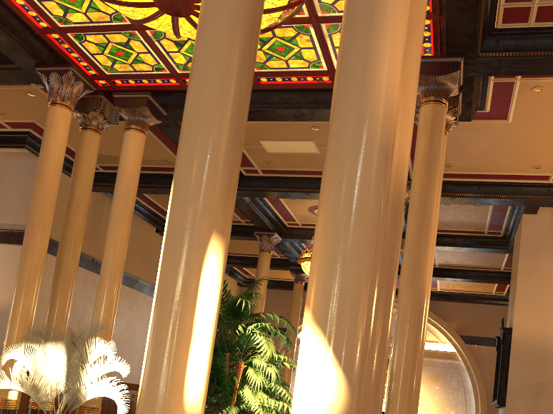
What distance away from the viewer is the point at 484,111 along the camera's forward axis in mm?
10088

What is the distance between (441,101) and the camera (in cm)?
832

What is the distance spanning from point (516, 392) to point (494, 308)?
11814mm

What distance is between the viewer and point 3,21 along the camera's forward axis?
30.4 ft

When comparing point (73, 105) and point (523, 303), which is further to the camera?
point (523, 303)

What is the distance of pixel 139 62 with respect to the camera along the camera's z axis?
33.4ft

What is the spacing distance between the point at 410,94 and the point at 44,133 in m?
7.18

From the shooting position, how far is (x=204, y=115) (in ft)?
11.2

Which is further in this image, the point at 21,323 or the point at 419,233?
the point at 21,323

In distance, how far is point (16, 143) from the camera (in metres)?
13.6

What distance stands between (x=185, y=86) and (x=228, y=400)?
25.2ft

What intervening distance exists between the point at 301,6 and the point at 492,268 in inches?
534

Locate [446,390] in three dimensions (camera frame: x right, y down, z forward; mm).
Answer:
(6612, 6968, 22810)

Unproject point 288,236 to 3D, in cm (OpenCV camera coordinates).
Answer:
(34, 85, 1777)

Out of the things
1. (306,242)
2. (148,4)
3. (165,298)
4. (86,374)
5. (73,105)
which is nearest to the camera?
(165,298)

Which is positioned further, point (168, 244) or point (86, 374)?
point (86, 374)

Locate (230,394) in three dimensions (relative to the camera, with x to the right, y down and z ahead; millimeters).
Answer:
(-278, 1165, 3771)

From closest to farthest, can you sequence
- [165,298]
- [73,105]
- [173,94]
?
1. [165,298]
2. [73,105]
3. [173,94]

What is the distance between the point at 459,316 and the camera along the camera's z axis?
2372cm

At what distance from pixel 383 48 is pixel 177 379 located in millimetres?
1933

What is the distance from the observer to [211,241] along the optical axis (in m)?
3.25

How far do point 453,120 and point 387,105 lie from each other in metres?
6.27

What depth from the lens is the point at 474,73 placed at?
8610mm
